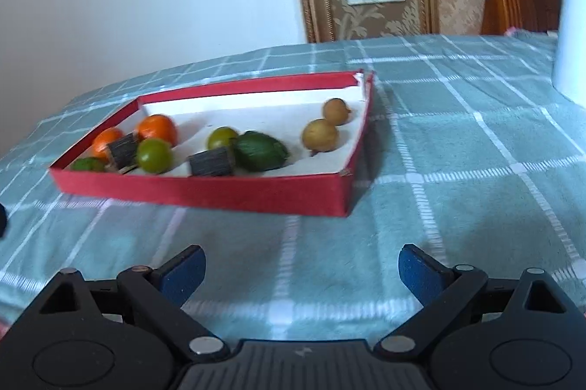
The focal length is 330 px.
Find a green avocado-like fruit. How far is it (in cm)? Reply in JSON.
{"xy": [258, 151], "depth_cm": 24.9}
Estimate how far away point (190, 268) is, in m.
0.11
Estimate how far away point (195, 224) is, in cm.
22.1
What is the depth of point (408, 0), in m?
0.81
